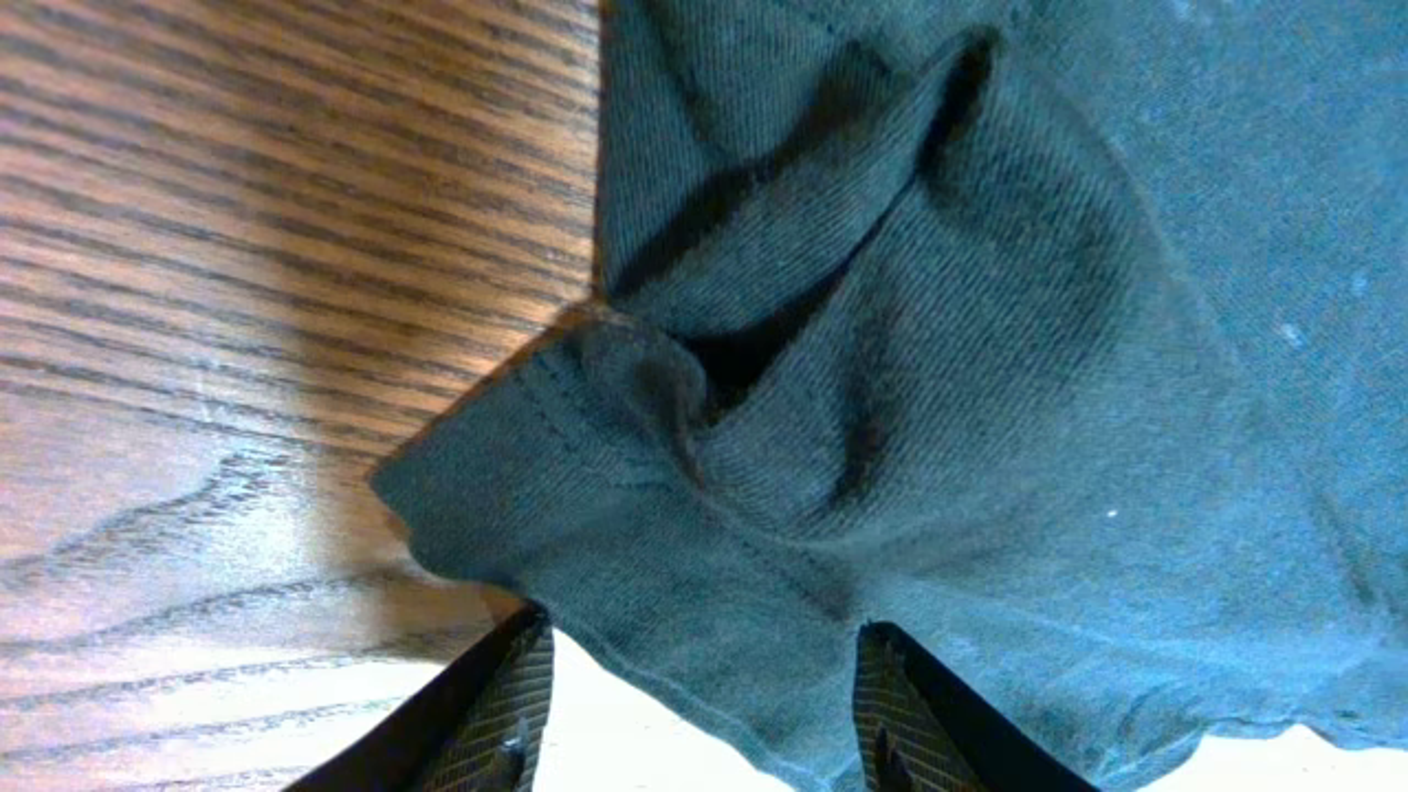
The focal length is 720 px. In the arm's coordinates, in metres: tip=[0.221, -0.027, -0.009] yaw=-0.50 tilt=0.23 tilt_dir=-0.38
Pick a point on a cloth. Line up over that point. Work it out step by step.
Cloth: pixel (980, 397)
Going straight down, the gripper lands at: (694, 632)
Gap right in the image ≈ 0.033 m
Gap up in the image ≈ 0.036 m
Image right, in the arm's axes = (cos(yaw), sin(yaw)) = (cos(-0.50), sin(-0.50)) = (0.878, -0.479)
Image up, in the arm's axes = (-sin(yaw), cos(yaw)) = (0.479, 0.878)
Move = gap right × image right + gap up × image up = 0.033 × (0.878, -0.479) + 0.036 × (0.479, 0.878) = (0.046, 0.016) m
Target = tip + move = (0.221, -0.027) + (0.046, 0.016) = (0.267, -0.011) m
Length of the move = √(0.046² + 0.016²) = 0.049 m
Lined up before the move (within 0.02 m)? 0.049 ≥ 0.02, so no
